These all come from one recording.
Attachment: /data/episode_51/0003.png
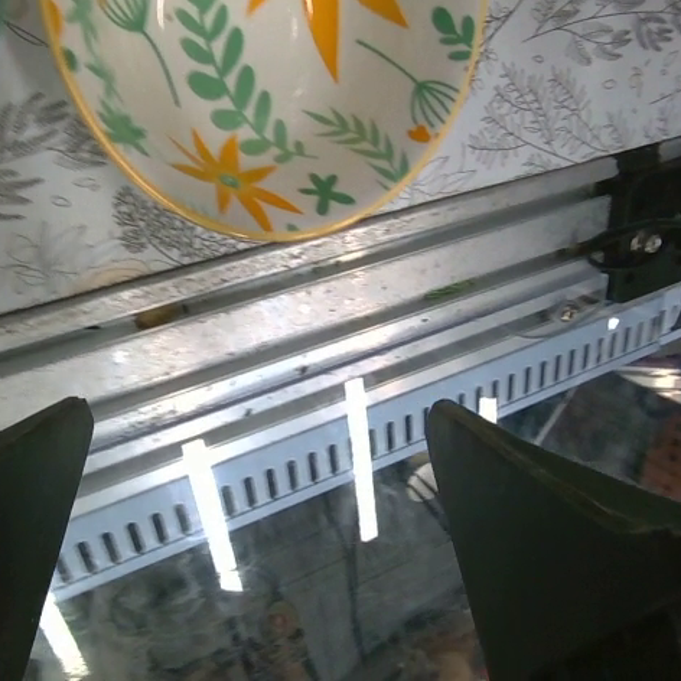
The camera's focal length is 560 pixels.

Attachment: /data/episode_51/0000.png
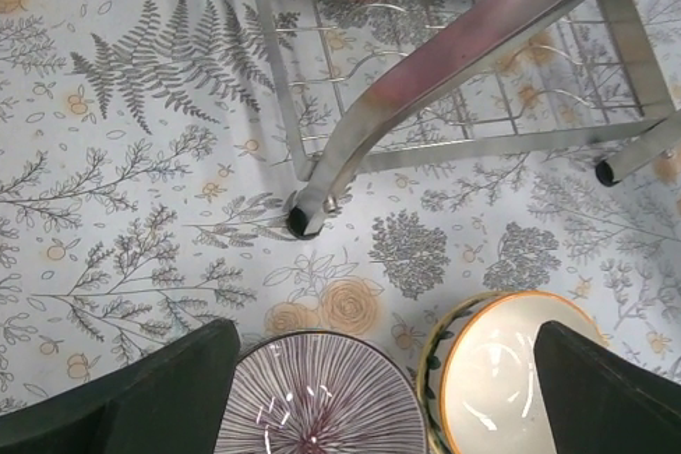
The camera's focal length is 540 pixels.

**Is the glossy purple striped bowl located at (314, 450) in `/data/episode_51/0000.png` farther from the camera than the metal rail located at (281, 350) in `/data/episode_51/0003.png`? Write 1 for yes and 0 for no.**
1

